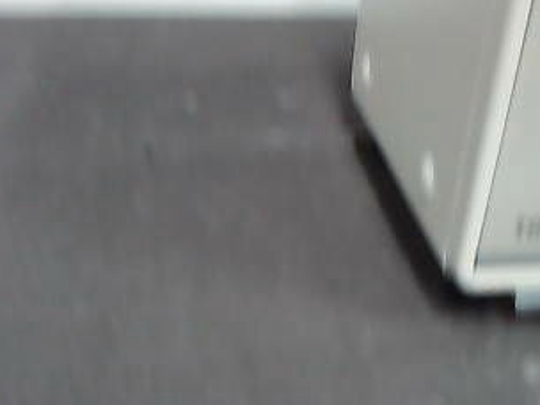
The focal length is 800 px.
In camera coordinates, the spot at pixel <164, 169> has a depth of 468mm.
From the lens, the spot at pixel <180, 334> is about 338mm away.
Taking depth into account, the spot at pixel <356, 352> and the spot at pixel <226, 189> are 152mm apart.
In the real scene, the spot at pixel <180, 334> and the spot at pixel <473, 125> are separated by 146mm, point to point.
